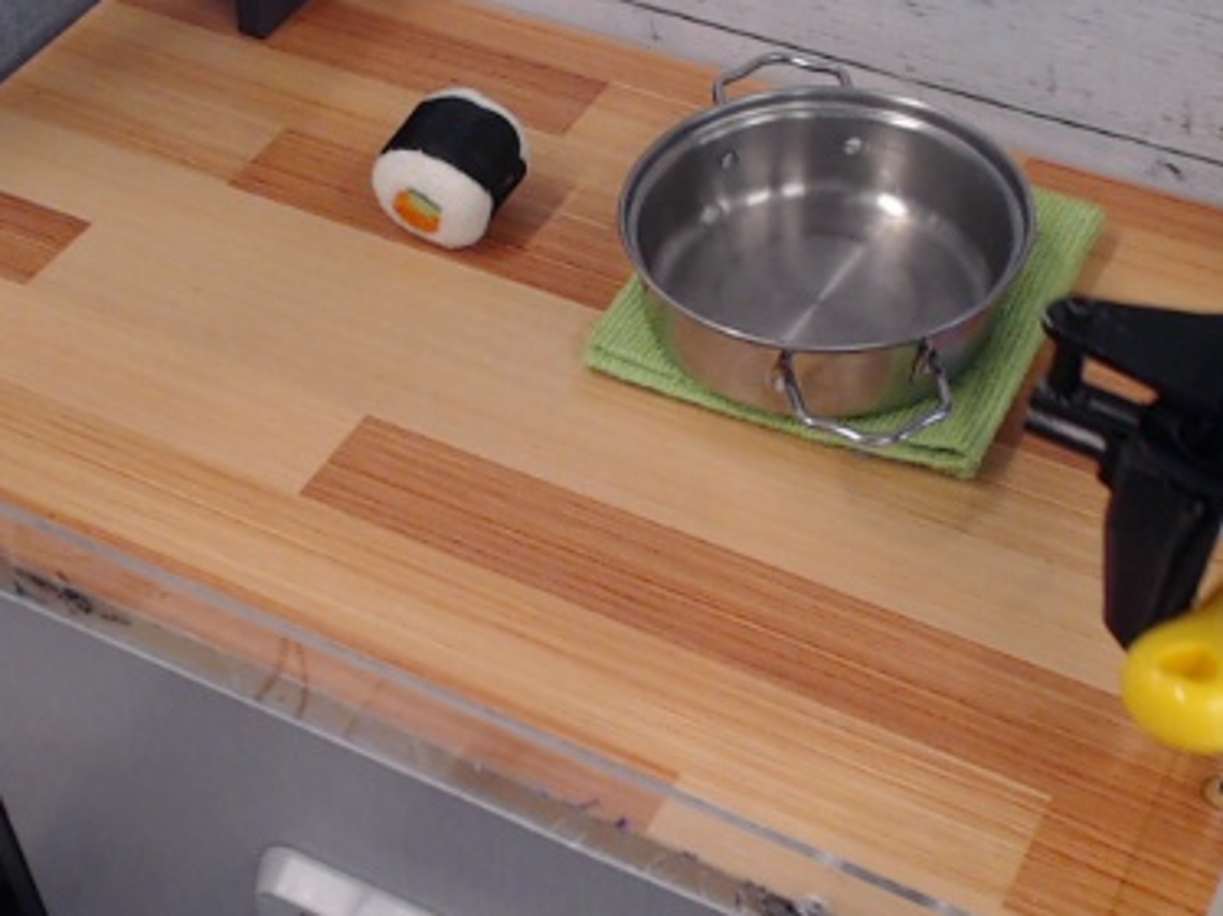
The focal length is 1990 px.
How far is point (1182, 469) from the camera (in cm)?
36.7
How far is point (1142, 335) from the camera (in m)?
0.37
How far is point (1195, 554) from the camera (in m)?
0.40
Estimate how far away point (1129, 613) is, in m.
0.39
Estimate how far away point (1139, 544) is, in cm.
37.6
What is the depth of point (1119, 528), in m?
0.38
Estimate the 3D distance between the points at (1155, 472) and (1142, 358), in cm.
2.1
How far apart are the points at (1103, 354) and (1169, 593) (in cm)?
5.4
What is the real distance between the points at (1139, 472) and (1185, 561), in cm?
3.2
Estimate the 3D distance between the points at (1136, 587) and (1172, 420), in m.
0.04
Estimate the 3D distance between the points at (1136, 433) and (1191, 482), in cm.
1.3
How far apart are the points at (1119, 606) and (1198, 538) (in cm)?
2.1
